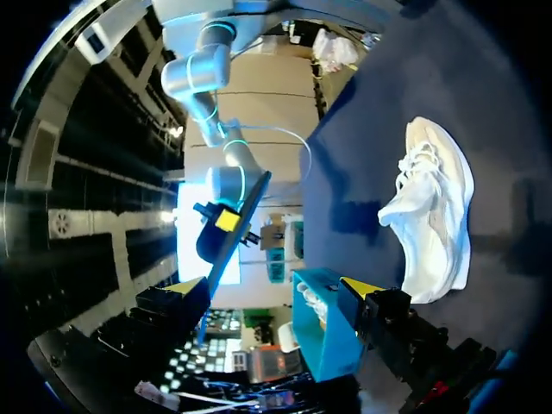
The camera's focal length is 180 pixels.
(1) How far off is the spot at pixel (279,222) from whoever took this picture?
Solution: 1.95 m
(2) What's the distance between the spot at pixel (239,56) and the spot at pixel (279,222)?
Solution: 2.60 m
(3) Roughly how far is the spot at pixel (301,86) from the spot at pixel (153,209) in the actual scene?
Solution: 5.62 m
